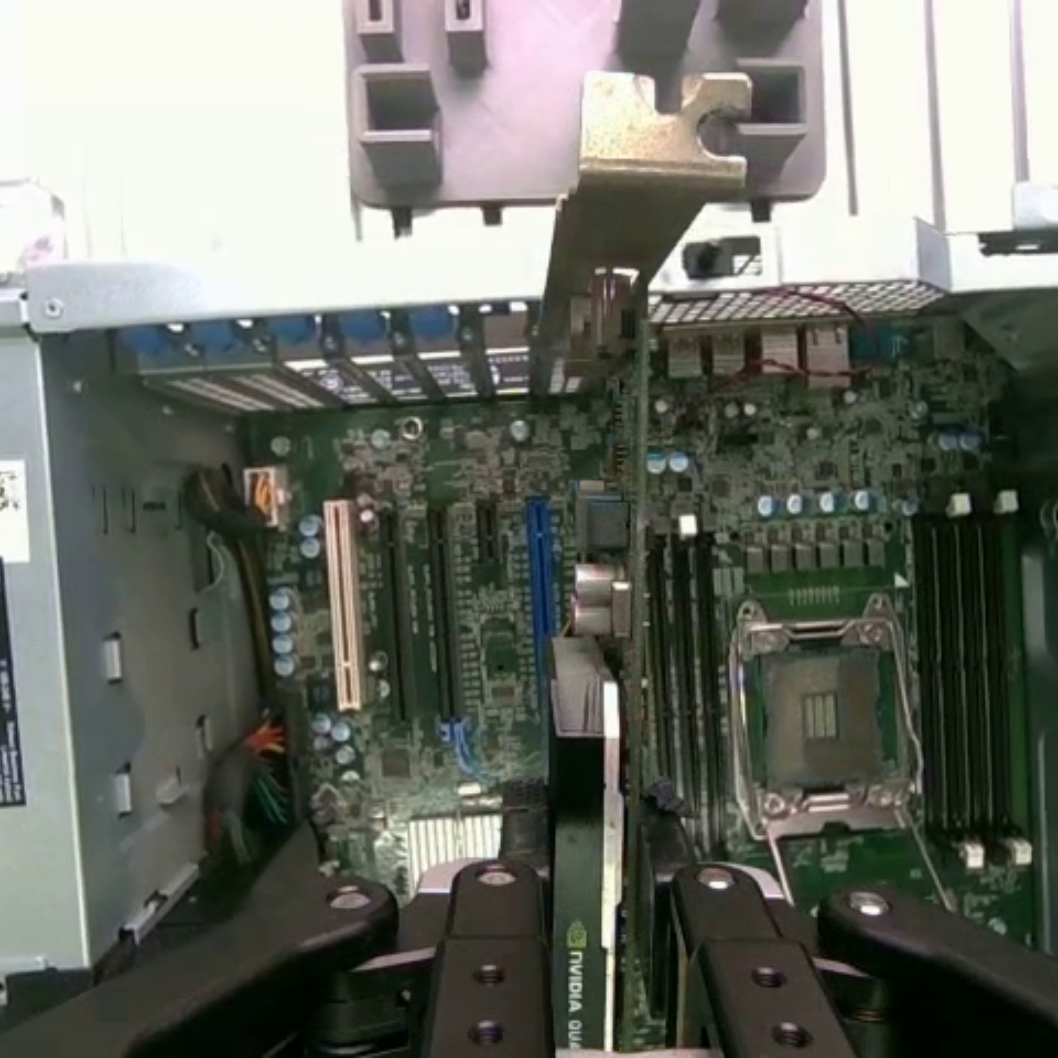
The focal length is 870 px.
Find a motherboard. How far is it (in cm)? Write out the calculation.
Pixel: (827, 732)
Edges: (287, 736), (1018, 644)
Span in the image = sqrt((1018 - 287)^2 + (736 - 644)^2) = 737 px
Physical span ≈ 31.1 cm
Depth = focal length * physical span / span in the image = 870 * 31.1 / 737 = 36.7 cm
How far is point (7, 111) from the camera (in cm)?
37.8
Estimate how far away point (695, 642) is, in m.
0.370
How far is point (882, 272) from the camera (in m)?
0.218
